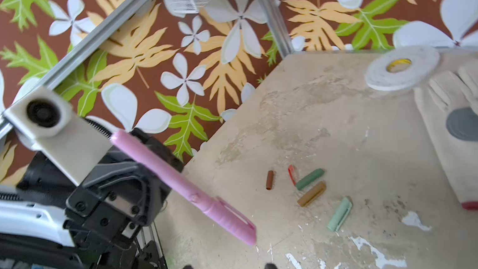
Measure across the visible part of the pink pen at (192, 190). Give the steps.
Physical size: about 13.2 cm
Endpoints: (114, 133), (256, 238)
Size in pixels = sqrt((256 - 114)^2 + (238 - 133)^2) = 177 px
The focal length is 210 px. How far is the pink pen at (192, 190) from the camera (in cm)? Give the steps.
Depth = focal length * physical size / size in pixels = 210 * 13.2 / 177 = 15.7 cm
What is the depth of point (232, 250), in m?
0.424
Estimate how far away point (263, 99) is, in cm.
68.7
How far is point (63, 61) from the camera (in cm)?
49.3
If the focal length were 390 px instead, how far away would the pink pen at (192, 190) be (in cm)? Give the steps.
Depth = focal length * physical size / size in pixels = 390 * 13.2 / 177 = 29.1 cm
